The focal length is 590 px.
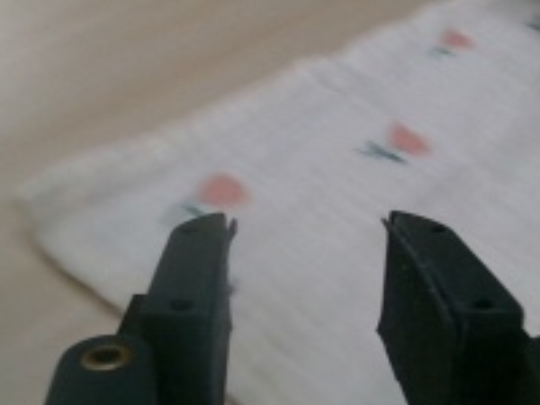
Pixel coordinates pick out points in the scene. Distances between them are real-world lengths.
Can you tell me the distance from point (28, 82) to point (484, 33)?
21.6 centimetres

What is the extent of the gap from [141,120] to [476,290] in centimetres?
15.3

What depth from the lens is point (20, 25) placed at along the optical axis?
22.0 cm

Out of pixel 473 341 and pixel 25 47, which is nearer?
pixel 473 341

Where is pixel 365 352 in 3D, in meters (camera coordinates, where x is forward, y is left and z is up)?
(0.171, -0.028, -0.044)

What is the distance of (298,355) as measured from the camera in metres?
0.17

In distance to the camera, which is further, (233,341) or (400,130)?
(400,130)

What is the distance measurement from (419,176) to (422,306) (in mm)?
148

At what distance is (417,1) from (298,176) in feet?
0.48

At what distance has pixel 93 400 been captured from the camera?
0.06 m

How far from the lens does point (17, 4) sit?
226 millimetres

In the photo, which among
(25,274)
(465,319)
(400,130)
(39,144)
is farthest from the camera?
(400,130)

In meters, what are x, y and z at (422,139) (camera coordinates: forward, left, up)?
(0.236, -0.060, 0.025)

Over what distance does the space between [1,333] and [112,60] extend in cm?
11.3

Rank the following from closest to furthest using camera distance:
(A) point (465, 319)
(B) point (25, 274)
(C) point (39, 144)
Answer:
(A) point (465, 319) → (B) point (25, 274) → (C) point (39, 144)

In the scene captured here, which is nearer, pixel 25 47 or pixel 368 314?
pixel 368 314

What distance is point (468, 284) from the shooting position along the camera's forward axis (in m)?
0.08

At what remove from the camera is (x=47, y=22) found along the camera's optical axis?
224mm

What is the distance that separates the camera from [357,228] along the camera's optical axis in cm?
19.9

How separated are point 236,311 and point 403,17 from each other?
186 millimetres

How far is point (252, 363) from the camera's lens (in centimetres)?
16.1

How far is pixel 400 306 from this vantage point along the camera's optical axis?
9.0 centimetres

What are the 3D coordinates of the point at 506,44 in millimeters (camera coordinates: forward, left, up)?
(295, -116, 78)
